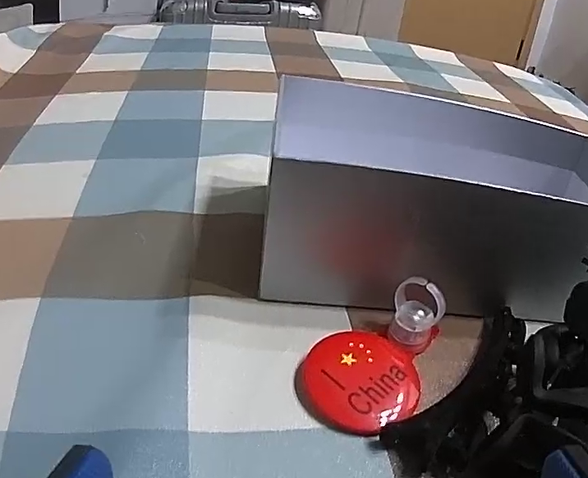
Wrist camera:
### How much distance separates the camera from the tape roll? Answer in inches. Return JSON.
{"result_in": null}

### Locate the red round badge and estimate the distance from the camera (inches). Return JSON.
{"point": [359, 385], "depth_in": 6.6}

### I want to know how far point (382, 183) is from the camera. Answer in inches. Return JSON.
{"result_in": 6.9}

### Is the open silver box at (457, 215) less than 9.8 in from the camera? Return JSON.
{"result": true}

